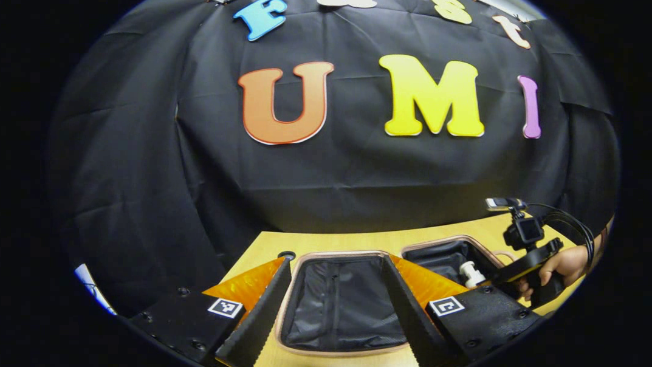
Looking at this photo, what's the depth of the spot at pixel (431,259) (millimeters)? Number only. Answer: 385
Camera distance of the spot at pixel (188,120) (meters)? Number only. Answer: 0.499
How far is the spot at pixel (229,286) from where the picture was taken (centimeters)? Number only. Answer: 9.0
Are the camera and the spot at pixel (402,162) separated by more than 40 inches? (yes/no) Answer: no
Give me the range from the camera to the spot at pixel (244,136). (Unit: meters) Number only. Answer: 0.536
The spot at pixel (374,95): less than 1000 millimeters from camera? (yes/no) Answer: yes
